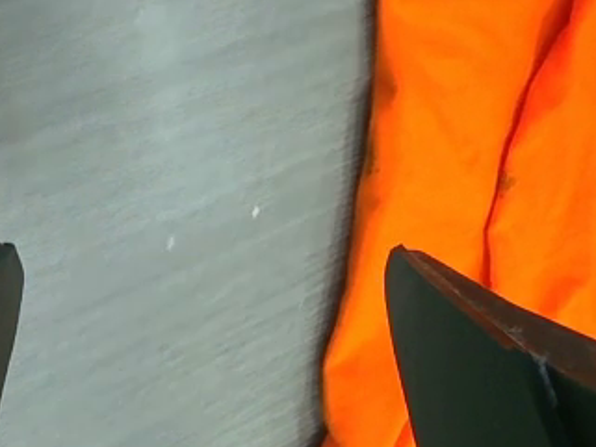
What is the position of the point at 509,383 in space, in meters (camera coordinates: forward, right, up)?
(0.093, 0.025, -0.019)

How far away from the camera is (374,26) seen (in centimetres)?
26.7

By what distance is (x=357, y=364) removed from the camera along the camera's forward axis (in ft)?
1.03

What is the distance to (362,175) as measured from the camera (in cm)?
28.6

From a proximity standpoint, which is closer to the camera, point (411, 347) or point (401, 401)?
point (411, 347)

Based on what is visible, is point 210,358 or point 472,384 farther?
point 210,358

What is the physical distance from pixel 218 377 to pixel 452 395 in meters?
0.18

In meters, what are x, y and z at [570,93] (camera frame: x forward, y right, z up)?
(0.322, 0.116, 0.056)

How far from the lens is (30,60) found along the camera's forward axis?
19.8cm

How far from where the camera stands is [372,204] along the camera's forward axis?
0.937 feet

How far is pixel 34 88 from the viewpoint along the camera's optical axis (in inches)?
7.92

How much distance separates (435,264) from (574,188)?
25.3 centimetres

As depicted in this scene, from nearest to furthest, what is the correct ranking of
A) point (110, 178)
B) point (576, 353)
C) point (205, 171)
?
point (576, 353)
point (110, 178)
point (205, 171)

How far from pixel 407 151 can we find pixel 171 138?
96mm

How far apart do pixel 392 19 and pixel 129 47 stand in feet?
0.32

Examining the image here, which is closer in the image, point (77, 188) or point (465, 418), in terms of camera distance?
point (465, 418)

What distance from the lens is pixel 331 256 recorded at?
11.66 inches

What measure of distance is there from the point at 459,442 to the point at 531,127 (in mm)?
235

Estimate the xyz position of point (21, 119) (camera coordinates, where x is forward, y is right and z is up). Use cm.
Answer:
(20.2, -8.0, 3.0)

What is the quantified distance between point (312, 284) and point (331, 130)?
0.207 feet

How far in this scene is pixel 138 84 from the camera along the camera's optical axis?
220 mm

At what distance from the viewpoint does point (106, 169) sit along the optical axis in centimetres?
22.4

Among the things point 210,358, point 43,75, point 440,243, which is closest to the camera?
point 43,75
